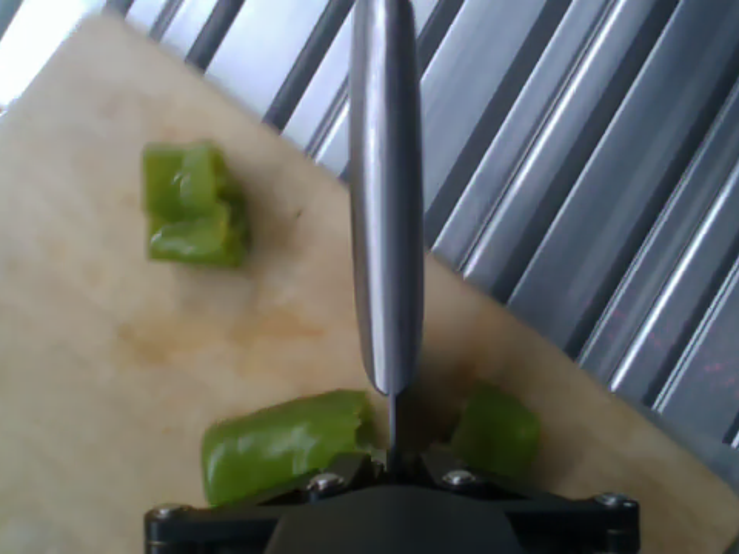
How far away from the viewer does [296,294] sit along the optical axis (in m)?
0.278

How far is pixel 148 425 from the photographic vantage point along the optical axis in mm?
282

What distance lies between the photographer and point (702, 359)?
293 mm

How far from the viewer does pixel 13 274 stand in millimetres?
283

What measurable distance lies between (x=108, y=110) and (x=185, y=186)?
5.4 centimetres

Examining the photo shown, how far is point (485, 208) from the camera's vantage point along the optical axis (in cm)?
29.5

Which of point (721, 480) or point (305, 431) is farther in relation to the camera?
point (721, 480)

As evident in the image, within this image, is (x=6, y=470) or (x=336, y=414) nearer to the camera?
(x=336, y=414)

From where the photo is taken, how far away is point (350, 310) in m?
0.277

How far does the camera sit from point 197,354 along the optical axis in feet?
0.920

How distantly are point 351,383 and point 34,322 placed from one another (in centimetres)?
12.7

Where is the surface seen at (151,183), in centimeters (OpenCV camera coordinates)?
(-7.9, -3.4, 25.8)

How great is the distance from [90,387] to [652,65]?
26.6 cm

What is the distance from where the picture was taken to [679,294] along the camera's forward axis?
0.292 metres

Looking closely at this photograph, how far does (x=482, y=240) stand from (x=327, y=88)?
0.093 metres

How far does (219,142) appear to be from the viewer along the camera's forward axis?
0.912 feet

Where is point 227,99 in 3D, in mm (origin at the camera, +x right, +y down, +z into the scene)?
(-57, -71, 281)

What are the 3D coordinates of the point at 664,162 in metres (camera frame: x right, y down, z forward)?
(0.126, -0.049, 0.292)

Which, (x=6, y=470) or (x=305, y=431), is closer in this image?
(x=305, y=431)

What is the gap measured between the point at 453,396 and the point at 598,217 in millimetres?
99
